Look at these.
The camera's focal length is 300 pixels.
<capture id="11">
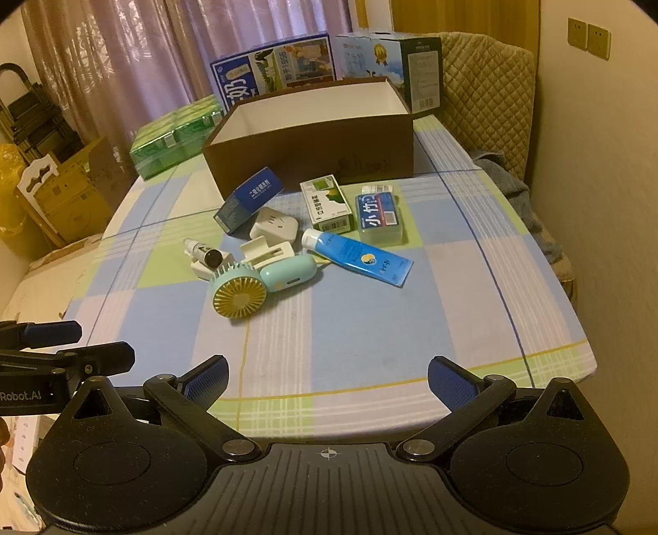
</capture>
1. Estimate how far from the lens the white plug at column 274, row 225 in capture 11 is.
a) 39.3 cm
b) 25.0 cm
a
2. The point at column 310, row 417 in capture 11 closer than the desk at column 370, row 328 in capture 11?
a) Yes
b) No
a
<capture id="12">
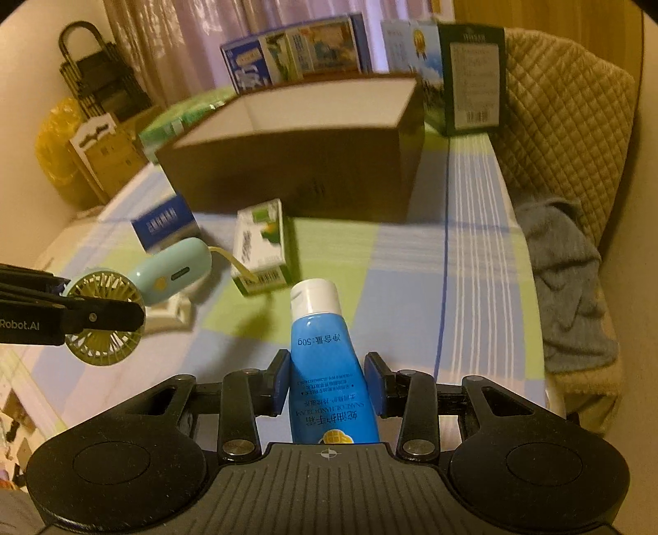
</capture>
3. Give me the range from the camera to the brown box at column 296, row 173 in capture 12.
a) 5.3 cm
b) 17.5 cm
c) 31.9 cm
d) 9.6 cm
c
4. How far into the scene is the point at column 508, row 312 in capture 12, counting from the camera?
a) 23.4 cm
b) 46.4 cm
a
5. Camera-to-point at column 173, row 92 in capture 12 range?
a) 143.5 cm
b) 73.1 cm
a
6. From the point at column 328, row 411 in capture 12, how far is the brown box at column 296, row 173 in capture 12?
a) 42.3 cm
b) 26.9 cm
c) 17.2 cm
b
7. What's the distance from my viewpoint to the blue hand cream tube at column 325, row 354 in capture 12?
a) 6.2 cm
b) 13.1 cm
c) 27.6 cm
b
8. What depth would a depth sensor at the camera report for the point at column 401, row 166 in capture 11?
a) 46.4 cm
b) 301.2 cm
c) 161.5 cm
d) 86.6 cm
a
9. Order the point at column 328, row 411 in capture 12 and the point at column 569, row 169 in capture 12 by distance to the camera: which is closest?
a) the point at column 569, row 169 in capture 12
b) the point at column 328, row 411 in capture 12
b
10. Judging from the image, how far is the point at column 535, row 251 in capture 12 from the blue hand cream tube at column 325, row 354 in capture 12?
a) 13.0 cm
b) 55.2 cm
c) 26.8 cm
b
